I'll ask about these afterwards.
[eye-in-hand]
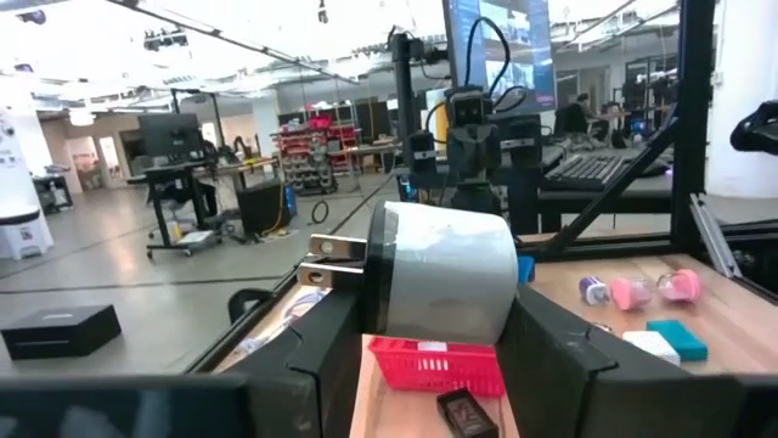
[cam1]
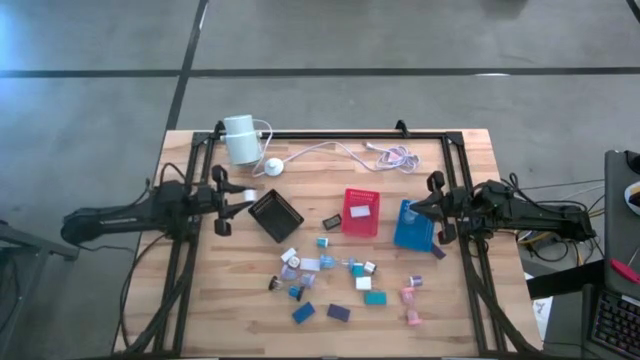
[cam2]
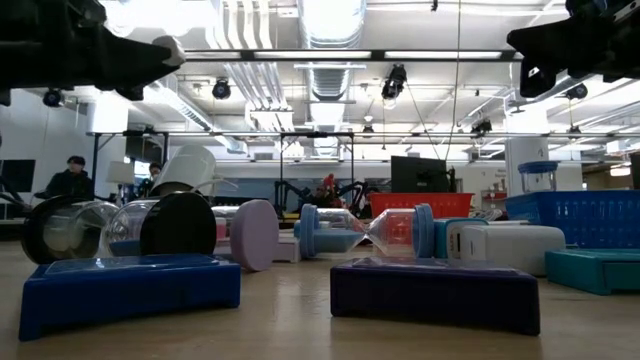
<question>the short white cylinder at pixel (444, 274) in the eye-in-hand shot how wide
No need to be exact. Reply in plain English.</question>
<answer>Around 35 mm across.</answer>
